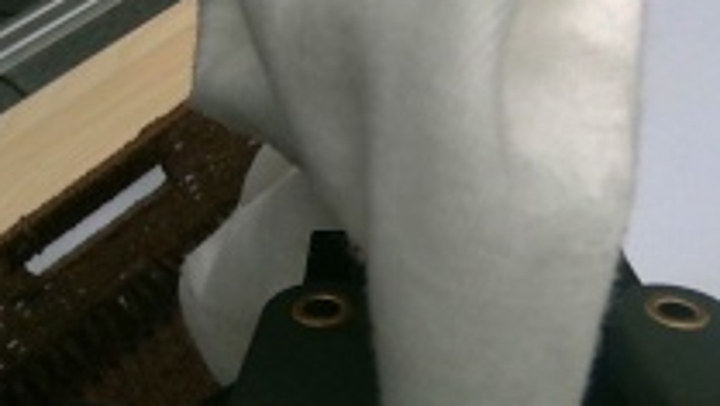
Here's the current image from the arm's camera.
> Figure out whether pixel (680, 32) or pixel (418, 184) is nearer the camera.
pixel (418, 184)
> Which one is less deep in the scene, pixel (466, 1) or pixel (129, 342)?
pixel (466, 1)
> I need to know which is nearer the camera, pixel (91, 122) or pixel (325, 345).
pixel (325, 345)
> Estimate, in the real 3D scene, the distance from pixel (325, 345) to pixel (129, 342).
38.6 centimeters
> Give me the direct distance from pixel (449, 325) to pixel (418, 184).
1.2 centimeters
